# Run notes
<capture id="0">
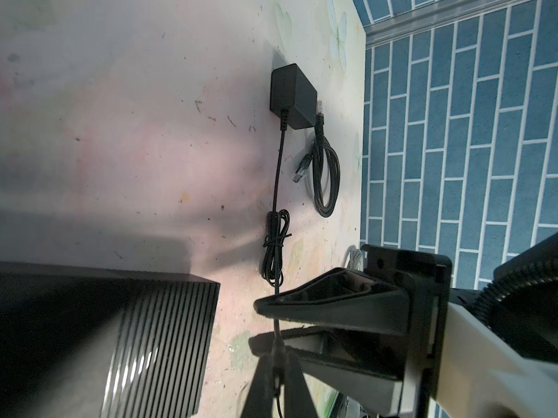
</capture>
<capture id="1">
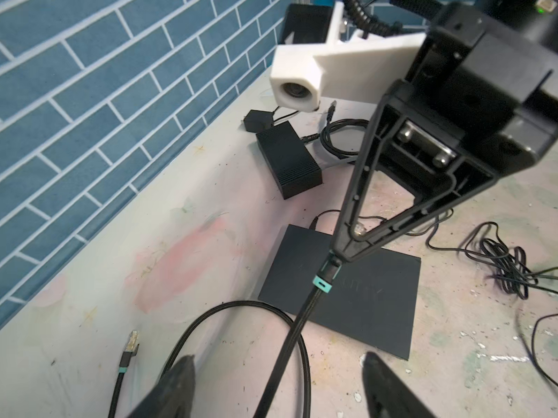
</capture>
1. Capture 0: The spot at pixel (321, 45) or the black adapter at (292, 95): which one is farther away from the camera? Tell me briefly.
the spot at pixel (321, 45)
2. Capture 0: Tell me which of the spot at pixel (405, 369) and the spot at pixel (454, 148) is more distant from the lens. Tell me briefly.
It would be the spot at pixel (454, 148).
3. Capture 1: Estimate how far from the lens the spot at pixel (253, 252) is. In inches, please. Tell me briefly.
Approximately 13.1 inches.
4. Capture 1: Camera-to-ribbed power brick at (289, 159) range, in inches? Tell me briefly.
I'd estimate 15.3 inches.
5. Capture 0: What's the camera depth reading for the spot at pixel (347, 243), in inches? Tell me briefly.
Somewhere near 19.4 inches.
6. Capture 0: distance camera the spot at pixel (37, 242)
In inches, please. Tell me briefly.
Depth: 3.4 inches.
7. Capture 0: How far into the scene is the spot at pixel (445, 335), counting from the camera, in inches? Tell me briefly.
It's about 4.5 inches away.
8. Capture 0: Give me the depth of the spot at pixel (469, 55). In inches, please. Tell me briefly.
Around 20.6 inches.
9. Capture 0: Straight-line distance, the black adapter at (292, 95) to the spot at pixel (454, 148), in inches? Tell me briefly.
20.2 inches
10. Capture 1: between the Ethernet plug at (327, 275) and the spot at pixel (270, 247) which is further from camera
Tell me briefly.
The spot at pixel (270, 247) is further away.
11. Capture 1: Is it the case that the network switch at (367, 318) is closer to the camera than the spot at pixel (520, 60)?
no
